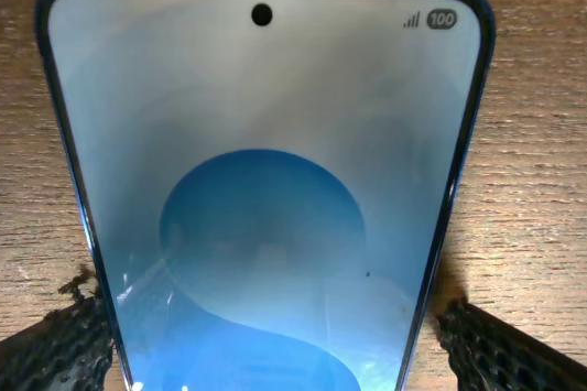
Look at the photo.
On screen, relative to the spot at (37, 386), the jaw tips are higher.
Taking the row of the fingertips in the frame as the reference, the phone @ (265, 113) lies above it.
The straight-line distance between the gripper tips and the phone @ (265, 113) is 57 mm.
